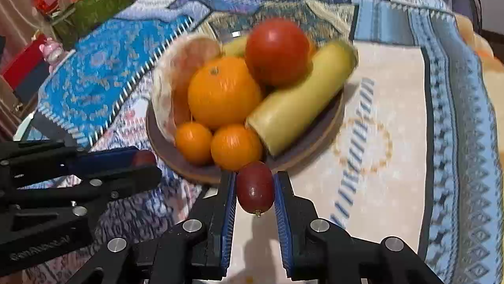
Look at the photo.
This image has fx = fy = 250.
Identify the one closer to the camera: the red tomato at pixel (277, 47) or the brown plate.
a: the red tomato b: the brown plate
a: the red tomato
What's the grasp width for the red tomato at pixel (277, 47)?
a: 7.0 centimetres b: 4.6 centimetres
b: 4.6 centimetres
